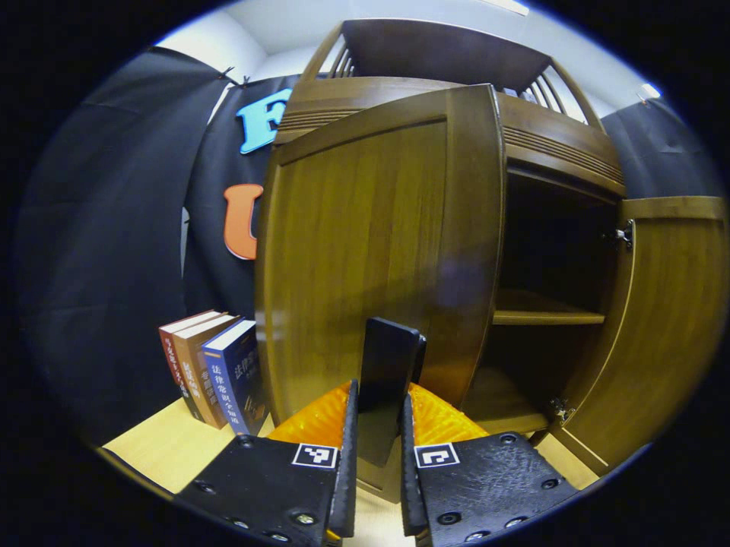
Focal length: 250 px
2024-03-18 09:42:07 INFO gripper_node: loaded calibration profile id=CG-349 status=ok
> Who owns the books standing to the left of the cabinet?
Can't tell from the photo
> Compared with the surface at (534, 387), is the point at (390, 365) closer to the camera? Write 1 for yes and 0 for no.
1
> Which is further off, the surface at (235, 229) or the surface at (552, 394)?
The surface at (235, 229)
> Estimate how far from the lens the surface at (496, 216) is. (Unit: inches)
4.1 inches
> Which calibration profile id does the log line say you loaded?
The log line says the calibration profile id is CG-349.
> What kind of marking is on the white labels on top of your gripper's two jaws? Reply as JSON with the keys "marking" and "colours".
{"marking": "square fiducial-style pattern", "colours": ["black", "white"]}
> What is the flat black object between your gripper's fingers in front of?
The wooden cabinet's door
